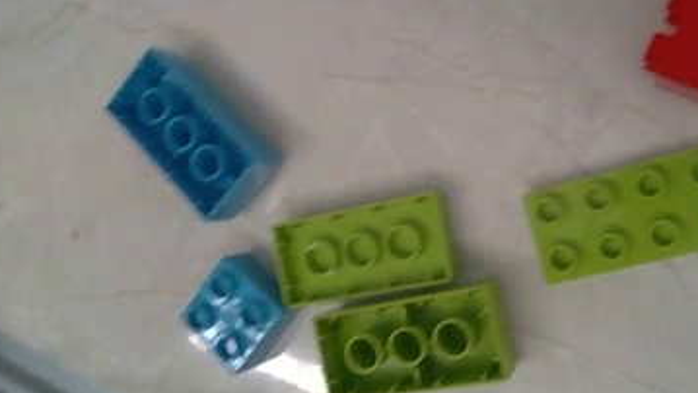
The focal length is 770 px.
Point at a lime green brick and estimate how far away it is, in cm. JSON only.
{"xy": [667, 207], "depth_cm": 23.9}
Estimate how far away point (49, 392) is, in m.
0.339
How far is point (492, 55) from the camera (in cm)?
26.7
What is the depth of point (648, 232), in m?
0.238
